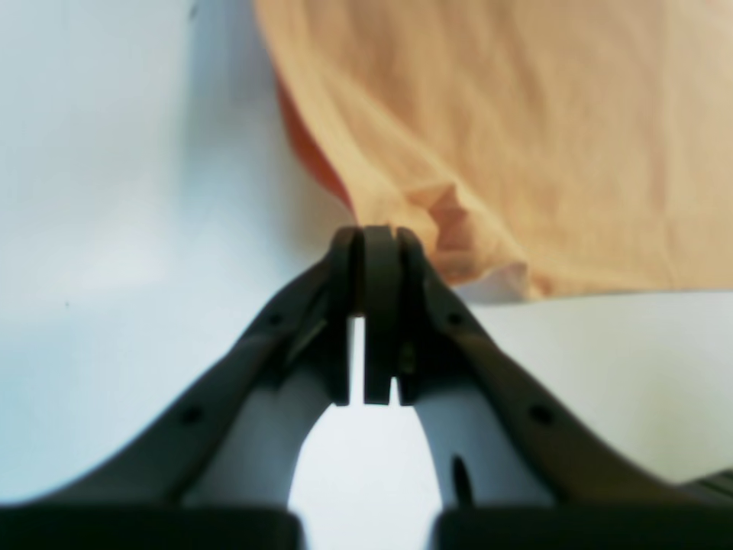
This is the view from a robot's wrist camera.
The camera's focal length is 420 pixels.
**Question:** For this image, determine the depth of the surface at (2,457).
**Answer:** about 12.7 centimetres

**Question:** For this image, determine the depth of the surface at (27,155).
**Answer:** about 12.8 centimetres

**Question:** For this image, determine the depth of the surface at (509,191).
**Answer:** about 17.8 centimetres

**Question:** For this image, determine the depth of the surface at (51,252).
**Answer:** about 13.0 centimetres

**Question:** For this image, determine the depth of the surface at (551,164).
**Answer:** about 18.5 centimetres

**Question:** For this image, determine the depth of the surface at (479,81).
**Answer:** about 17.1 centimetres

